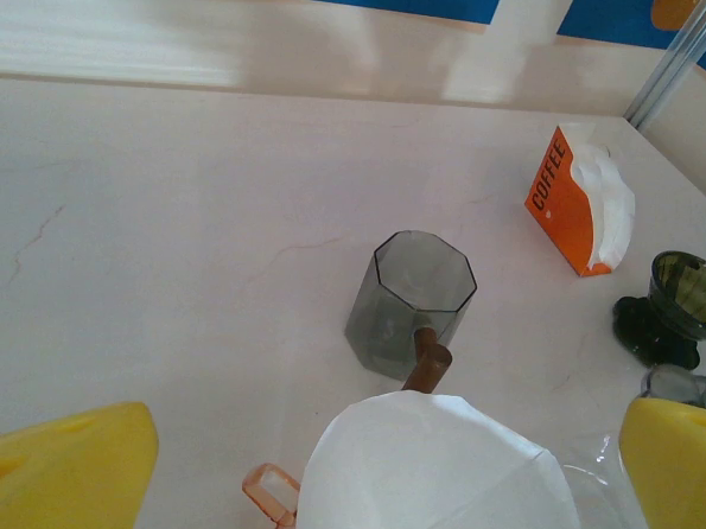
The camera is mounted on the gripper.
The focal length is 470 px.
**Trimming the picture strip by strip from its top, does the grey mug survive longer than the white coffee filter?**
No.

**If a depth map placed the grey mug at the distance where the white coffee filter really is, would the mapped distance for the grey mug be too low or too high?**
Too low.

